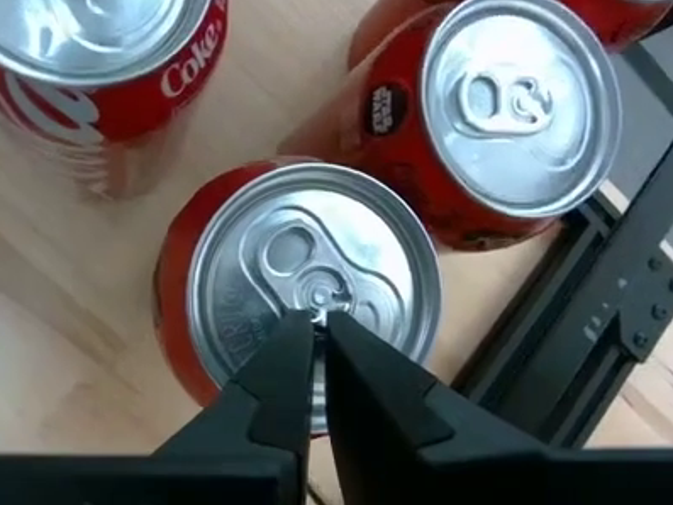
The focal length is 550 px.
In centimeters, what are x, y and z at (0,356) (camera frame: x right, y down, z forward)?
(-15.0, 4.7, 23.0)

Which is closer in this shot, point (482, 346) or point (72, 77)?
point (72, 77)

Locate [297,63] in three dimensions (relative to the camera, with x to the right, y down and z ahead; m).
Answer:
(-0.021, -0.097, 0.282)

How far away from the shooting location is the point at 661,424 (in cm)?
34.6

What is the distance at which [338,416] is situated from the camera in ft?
0.300

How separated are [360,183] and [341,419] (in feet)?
0.172

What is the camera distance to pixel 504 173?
0.125 m

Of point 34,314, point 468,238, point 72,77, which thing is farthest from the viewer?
point 34,314

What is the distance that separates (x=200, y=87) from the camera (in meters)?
0.114

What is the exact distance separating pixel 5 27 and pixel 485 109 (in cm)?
9.6

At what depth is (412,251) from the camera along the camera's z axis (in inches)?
4.88

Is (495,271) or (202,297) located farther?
(495,271)

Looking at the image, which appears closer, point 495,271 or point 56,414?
point 56,414

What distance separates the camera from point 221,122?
268mm

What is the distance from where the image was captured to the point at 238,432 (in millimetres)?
61

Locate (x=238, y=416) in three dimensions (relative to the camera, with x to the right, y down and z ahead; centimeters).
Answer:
(-1.2, 1.9, 6.5)

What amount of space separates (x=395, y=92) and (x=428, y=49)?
1.1 cm

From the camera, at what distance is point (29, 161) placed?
236 millimetres

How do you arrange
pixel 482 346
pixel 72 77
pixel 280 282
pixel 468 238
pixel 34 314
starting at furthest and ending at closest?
pixel 482 346 > pixel 34 314 > pixel 468 238 > pixel 280 282 > pixel 72 77

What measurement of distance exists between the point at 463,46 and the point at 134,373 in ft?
0.669

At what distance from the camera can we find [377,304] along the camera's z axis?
0.392 feet

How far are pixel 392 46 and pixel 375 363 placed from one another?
8.1 cm

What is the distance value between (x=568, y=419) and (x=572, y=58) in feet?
0.761
